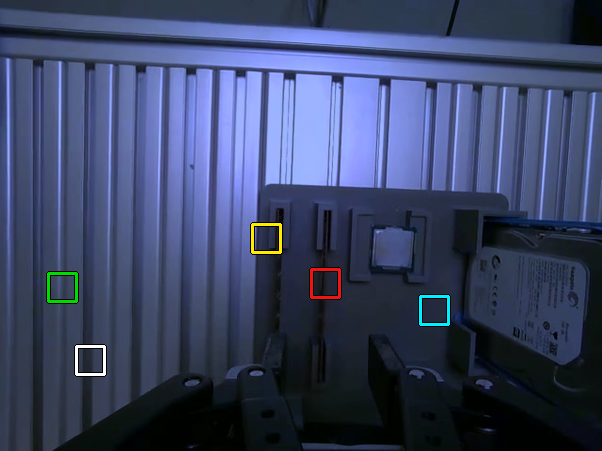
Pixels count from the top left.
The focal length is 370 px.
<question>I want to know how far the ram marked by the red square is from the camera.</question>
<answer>Approximately 11.7 inches.</answer>
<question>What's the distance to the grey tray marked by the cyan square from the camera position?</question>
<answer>Roughly 12.1 inches from the viewpoint.</answer>
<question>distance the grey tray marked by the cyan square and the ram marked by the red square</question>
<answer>The distance is about 3.7 inches.</answer>
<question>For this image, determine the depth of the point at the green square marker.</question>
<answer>Around 11.9 inches.</answer>
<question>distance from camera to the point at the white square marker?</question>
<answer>Depth: 12.0 inches.</answer>
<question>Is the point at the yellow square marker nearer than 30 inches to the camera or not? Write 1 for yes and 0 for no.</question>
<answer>1</answer>
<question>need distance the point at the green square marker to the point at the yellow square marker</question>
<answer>Looks like 6.8 inches.</answer>
